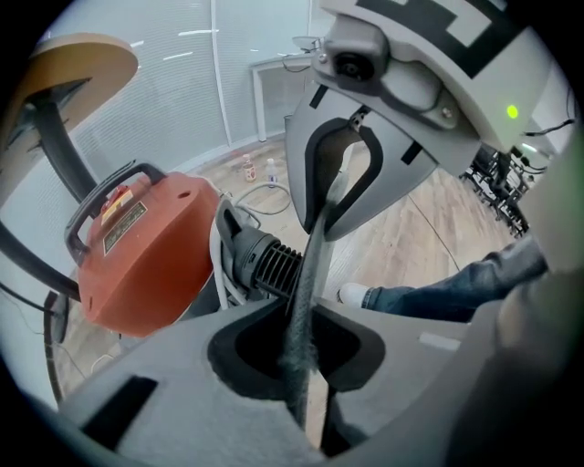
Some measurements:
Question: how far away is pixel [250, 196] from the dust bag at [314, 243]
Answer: 723 millimetres

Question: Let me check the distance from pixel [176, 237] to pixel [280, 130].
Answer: 1799 millimetres

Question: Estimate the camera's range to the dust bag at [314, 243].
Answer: 103 millimetres

